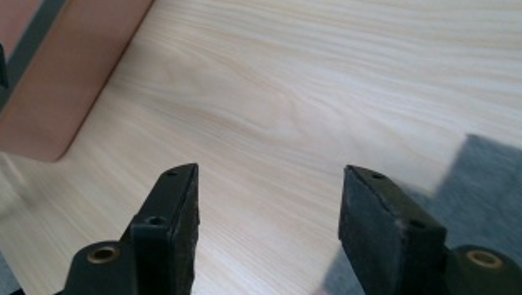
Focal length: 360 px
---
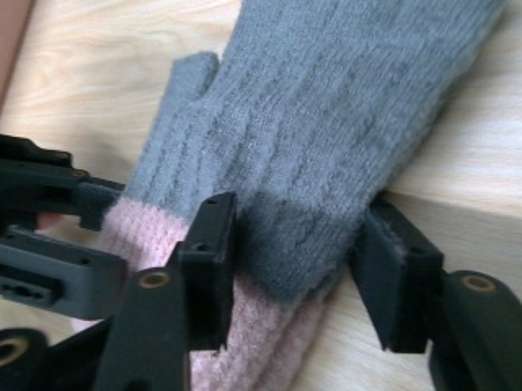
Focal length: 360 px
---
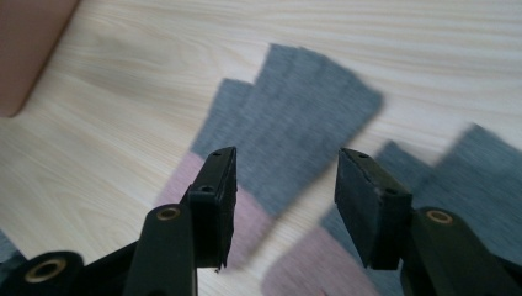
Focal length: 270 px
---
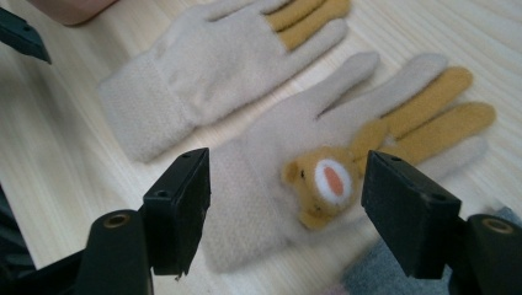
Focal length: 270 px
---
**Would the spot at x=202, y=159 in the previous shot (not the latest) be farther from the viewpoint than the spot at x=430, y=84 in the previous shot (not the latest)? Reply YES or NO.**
YES.

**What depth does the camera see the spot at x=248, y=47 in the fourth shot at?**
18.9 centimetres.

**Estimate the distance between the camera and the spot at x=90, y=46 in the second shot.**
25.1 centimetres.

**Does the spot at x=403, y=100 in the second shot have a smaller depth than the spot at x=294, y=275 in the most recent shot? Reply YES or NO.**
YES.

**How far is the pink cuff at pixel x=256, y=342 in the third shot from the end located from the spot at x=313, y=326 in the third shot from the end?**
1.6 centimetres.

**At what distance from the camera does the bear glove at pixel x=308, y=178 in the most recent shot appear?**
15.1 centimetres.

